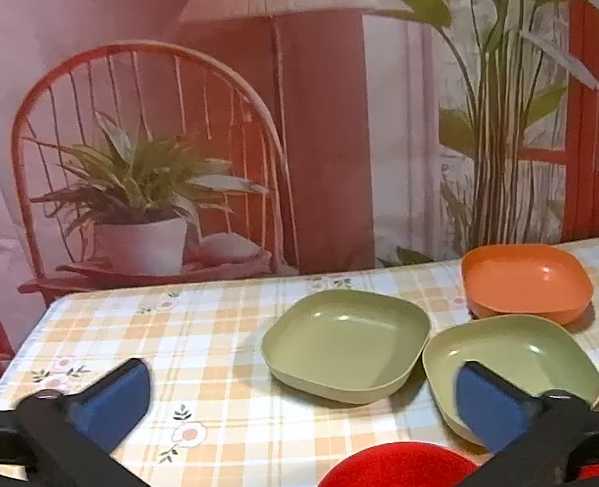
**In this picture, how far from the camera is pixel (450,40)?**
56.9 cm

**What's the range from the camera to pixel (350,120)?**
62.4 cm

**Of pixel (593,339) and pixel (355,117), which lies nearer to the camera?**
pixel (593,339)

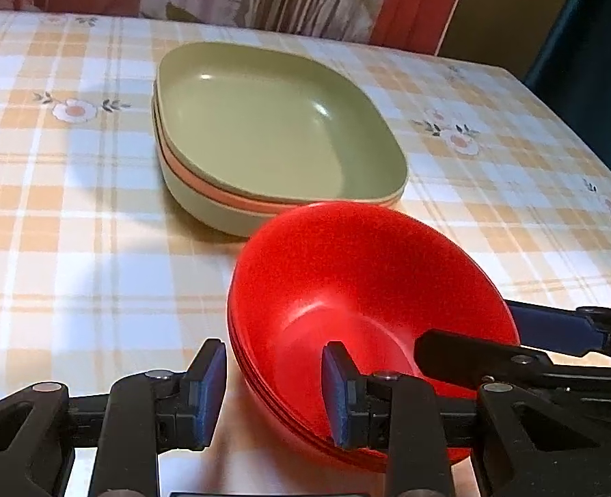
**In this picture, how far from the camera is pixel (565,50)?**
69.4 cm

**What's the range from the camera to pixel (199,112)?**
31.1 cm

**Of pixel (20,81) and pixel (189,307), which lies nearer to the camera?**
pixel (189,307)

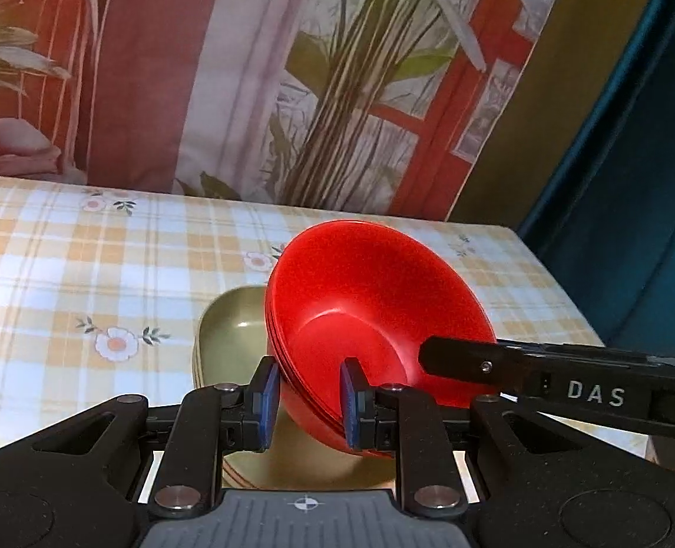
**In this picture, how far from the camera is pixel (637,86)?**
54.1 cm

**What's the range from the camera to pixel (47,35)?**
32.1 cm

**Of pixel (541,279) and pixel (63,98), which lies nearer to the camera?**
pixel (63,98)

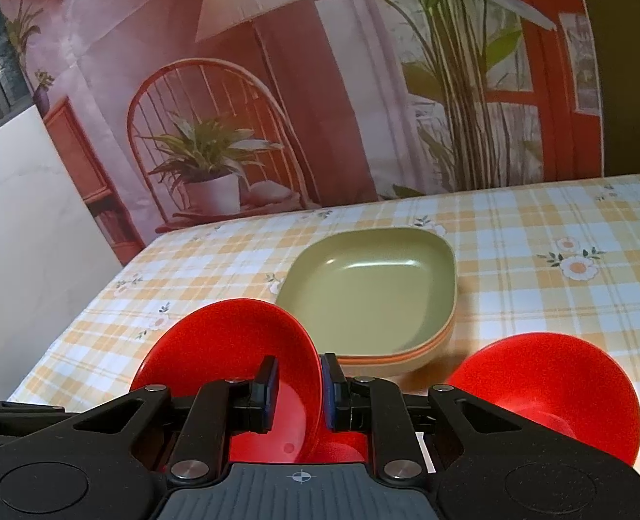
**In this picture, how far from the camera is pixel (446,356)?**
26.0 cm

**What's the range from the camera to pixel (423,361)?**
23.7 cm

**Of pixel (467,0) and pixel (484,149), which lies nearer to the camera?**
pixel (467,0)

